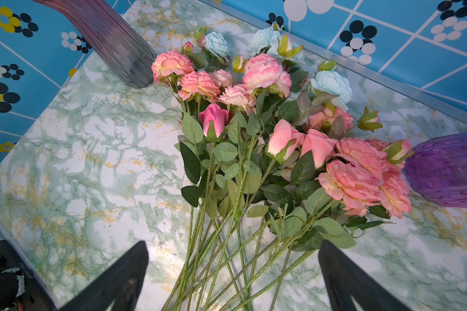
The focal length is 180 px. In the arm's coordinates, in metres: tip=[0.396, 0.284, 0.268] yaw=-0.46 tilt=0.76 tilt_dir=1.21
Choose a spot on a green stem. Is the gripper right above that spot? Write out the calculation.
Green stem: pixel (285, 262)
Where the gripper would land: (241, 219)
Offset right in the image ≈ 0.072 m
Offset up in the image ≈ -0.059 m
Image right, in the arm's axes = (cos(yaw), sin(yaw)) = (cos(-0.46), sin(-0.46)) = (0.896, -0.444)
Image up, in the arm's axes = (-sin(yaw), cos(yaw)) = (0.444, 0.896)
Move = offset right × image right + offset up × image up = 0.072 × (0.896, -0.444) + (-0.059) × (0.444, 0.896) = (0.038, -0.085) m
Goal = tip + move = (0.396, 0.284) + (0.038, -0.085) = (0.434, 0.199) m
Length of the move = √(0.038² + (-0.085)²) = 0.093 m
Lined up (within 0.02 m)? 0.093 ≥ 0.02, so no
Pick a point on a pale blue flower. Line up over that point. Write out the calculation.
Pale blue flower: pixel (327, 81)
Where the gripper would land: (241, 219)
Offset right in the image ≈ 0.134 m
Offset up in the image ≈ 0.193 m
Image right, in the arm's axes = (cos(yaw), sin(yaw)) = (cos(-0.46), sin(-0.46)) = (0.896, -0.444)
Image up, in the arm's axes = (-sin(yaw), cos(yaw)) = (0.444, 0.896)
Move = offset right × image right + offset up × image up = 0.134 × (0.896, -0.444) + 0.193 × (0.444, 0.896) = (0.206, 0.113) m
Goal = tip + move = (0.396, 0.284) + (0.206, 0.113) = (0.602, 0.397) m
Length of the move = √(0.206² + 0.113²) = 0.235 m
Lined up already (within 0.02 m)? 0.235 ≥ 0.02, so no
